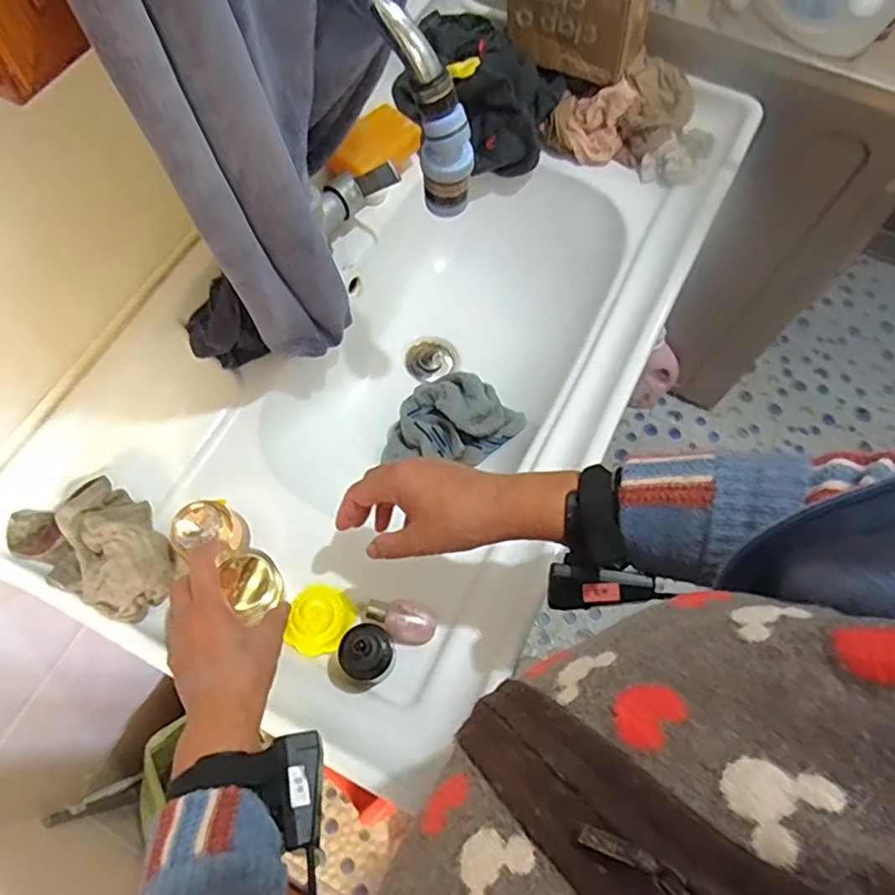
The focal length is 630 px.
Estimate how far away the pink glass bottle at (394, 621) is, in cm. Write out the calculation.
Edge pixels: (357, 603), (430, 641)
Physical size ≈ 7.6 cm
Size in the image = √((430 − 357)² + (641 − 603)²) = 82 px
Depth = focal length × physical size / size in the image = 630 × 7.6 / 82 = 58.4 cm
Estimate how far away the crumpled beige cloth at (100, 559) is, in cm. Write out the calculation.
Edge pixels: (14, 512), (161, 604)
Physical size ≈ 15.6 cm
Size in the image = √((161 − 14)² + (604 − 512)²) = 173 px
Depth = focal length × physical size / size in the image = 630 × 15.6 / 173 = 56.8 cm
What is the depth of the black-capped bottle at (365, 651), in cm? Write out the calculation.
Edge pixels: (365, 622), (365, 687)
Physical size ≈ 5.4 cm
Size in the image = 687 − 622 = 65 px
Depth = focal length × physical size / size in the image = 630 × 5.4 / 65 = 52.3 cm
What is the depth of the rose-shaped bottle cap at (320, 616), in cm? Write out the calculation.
Edge pixels: (339, 589), (296, 652)
Physical size ≈ 7.0 cm
Size in the image = √((339 − 296)² + (652 − 589)²) = 76 px
Depth = focal length × physical size / size in the image = 630 × 7.0 / 76 = 58.0 cm
